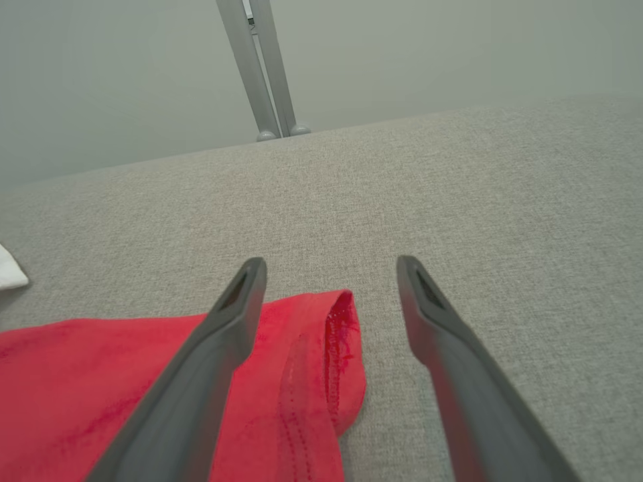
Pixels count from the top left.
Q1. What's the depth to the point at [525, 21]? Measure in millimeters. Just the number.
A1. 516

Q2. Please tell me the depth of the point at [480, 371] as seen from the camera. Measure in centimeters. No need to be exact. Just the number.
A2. 7

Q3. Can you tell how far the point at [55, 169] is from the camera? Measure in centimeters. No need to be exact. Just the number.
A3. 66

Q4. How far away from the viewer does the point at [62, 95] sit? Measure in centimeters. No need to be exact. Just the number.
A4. 56

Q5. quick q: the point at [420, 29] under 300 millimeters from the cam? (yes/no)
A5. No.

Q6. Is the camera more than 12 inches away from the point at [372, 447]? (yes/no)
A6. No.

